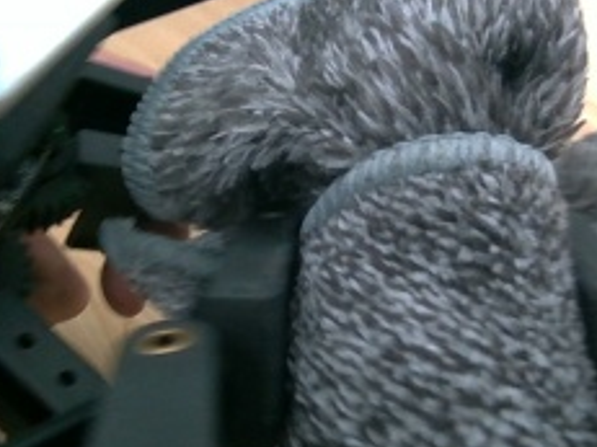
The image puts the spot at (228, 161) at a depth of 0.088 m.
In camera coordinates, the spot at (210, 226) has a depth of 0.095 m.
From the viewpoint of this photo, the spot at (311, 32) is 0.085 m away.
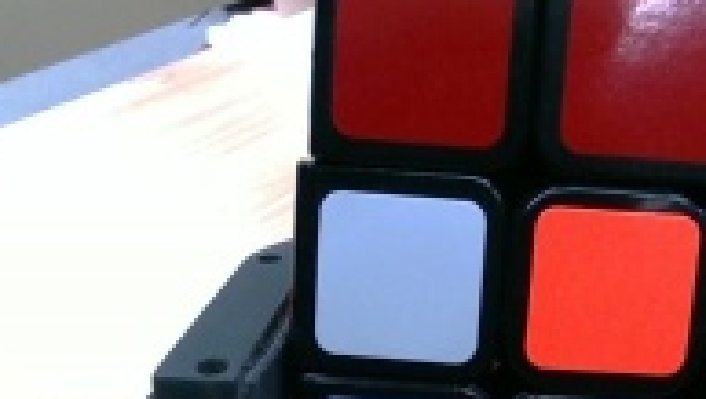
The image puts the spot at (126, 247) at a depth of 0.339 m.
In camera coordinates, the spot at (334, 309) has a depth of 0.084 m.
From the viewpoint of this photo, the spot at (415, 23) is 0.080 m away.
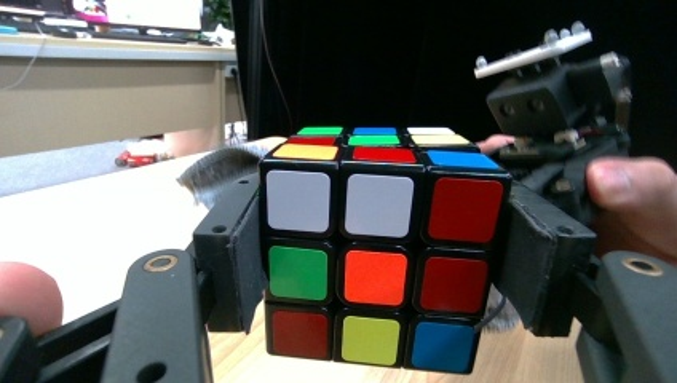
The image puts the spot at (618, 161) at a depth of 0.155 m.
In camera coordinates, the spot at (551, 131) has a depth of 0.190 m.
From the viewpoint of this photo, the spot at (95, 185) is 0.435 m away.
